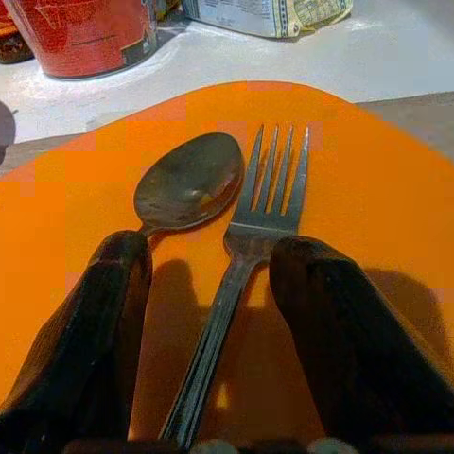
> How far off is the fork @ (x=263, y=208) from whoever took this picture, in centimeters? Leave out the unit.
13.6
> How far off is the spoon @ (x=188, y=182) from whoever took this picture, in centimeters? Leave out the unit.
14.1
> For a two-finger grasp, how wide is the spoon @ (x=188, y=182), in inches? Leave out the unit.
1.8
